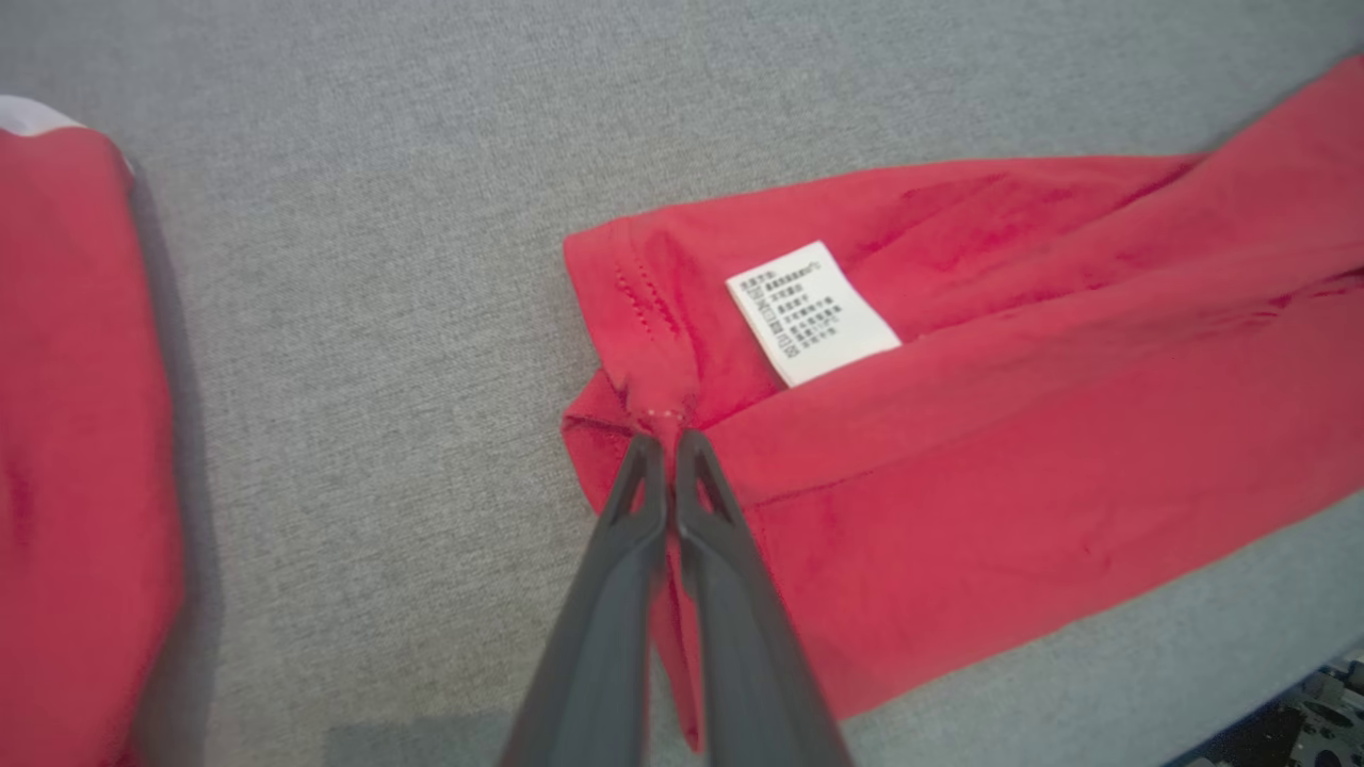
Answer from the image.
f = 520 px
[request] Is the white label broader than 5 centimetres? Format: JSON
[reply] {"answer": false}
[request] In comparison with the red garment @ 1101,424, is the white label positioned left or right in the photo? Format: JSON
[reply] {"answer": "left"}
